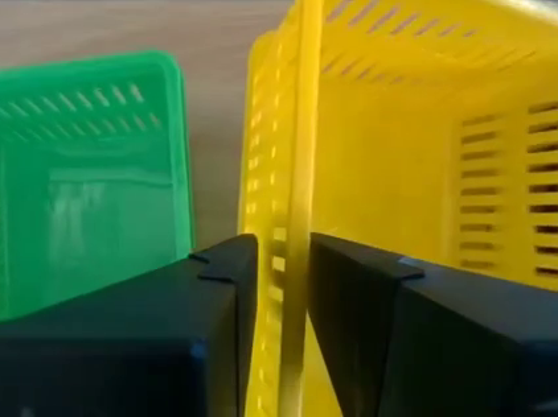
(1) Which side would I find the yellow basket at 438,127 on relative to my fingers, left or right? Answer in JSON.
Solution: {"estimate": "right"}
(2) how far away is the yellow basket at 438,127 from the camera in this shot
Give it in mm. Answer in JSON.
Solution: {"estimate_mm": 193}
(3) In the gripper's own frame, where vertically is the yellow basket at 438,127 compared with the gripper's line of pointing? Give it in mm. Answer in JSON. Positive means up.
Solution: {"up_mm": 13}
